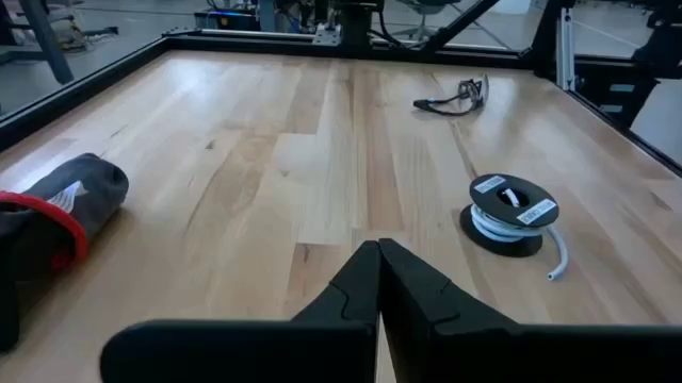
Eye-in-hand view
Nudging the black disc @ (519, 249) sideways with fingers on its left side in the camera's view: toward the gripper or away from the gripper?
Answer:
Away from the gripper.
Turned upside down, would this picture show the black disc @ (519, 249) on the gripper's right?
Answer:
No.
